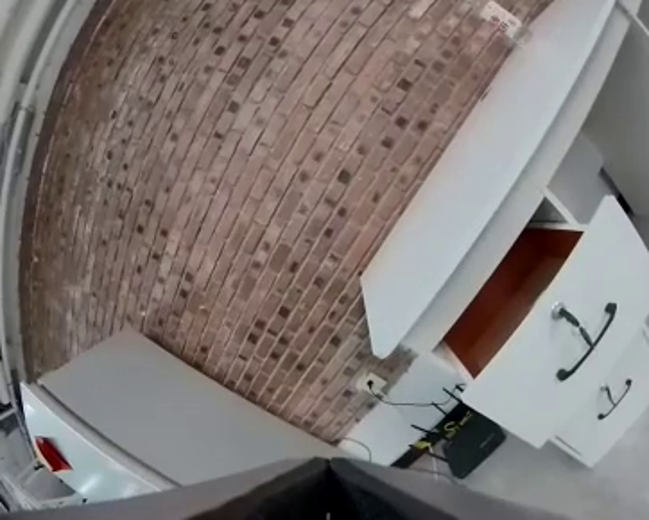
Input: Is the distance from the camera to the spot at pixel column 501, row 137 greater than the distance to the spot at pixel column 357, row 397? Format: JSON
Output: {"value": false}
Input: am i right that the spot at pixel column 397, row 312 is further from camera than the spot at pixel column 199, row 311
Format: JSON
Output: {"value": false}
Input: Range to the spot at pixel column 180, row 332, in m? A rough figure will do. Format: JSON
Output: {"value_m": 1.16}
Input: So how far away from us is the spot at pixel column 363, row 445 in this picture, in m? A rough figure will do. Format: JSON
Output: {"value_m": 1.11}
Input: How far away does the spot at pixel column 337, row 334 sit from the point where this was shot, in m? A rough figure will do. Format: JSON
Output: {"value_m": 1.07}
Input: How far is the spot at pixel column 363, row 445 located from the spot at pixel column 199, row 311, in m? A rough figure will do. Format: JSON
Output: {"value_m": 1.02}
